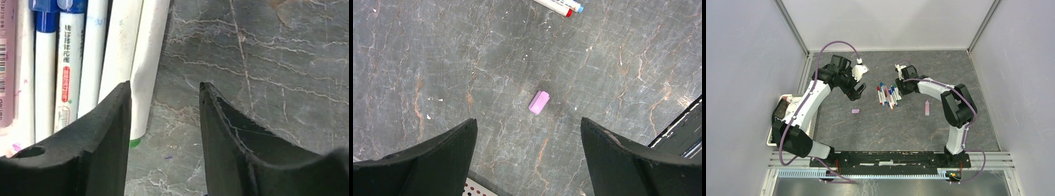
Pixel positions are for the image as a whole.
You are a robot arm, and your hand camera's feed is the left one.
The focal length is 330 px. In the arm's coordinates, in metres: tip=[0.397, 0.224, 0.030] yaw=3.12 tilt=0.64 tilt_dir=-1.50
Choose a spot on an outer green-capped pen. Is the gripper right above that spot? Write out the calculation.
Outer green-capped pen: at (156, 12)
Going straight down, the gripper lands at: (168, 75)
Offset right in the image ~ -0.005 m
Offset up in the image ~ 0.033 m
Image right, in the arm's axes = (cos(yaw), sin(yaw)) = (cos(3.12), sin(3.12)) = (-1.000, 0.022)
Image up, in the arm's axes = (-sin(yaw), cos(yaw)) = (-0.022, -1.000)
Move = offset right * image right + offset up * image up = -0.005 * (-1.000, 0.022) + 0.033 * (-0.022, -1.000) = (0.004, -0.033) m
Goal = tip + move = (0.397, 0.224) + (0.004, -0.033) = (0.401, 0.191) m
Distance to move = sqrt(0.004**2 + (-0.033)**2) = 0.033 m
Lined up (within 0.02 m)? 0.033 >= 0.02, so no
